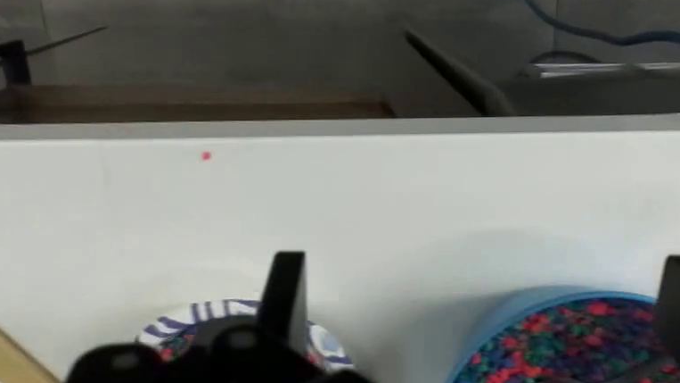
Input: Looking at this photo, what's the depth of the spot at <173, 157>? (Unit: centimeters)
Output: About 37.4 centimeters.
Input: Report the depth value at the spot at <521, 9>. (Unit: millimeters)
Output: About 1176 millimeters.
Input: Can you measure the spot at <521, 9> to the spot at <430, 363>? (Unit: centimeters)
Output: About 90.9 centimeters.
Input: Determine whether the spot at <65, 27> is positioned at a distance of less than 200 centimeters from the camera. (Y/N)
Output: Y.
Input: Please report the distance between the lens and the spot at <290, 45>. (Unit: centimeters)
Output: About 117.7 centimeters.
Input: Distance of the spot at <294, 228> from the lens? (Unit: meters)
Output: About 0.391 meters.
